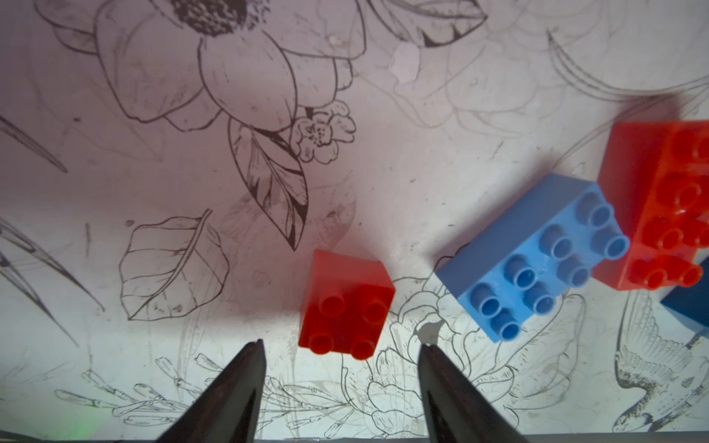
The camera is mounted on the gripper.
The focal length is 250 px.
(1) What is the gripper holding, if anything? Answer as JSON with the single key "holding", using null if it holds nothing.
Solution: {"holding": null}
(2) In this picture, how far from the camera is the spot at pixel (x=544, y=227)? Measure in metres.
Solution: 0.092 meters
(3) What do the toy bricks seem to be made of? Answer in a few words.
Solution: Hard, shiny plastic
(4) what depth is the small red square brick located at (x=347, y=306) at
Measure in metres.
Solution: 0.090 meters
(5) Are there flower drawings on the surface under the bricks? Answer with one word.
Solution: Yes
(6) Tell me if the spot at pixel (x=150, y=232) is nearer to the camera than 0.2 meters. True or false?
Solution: true
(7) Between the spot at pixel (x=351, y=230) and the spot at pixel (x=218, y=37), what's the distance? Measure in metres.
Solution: 0.078 meters
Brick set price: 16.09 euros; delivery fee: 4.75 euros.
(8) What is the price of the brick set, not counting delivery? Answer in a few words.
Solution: 16.09 euros
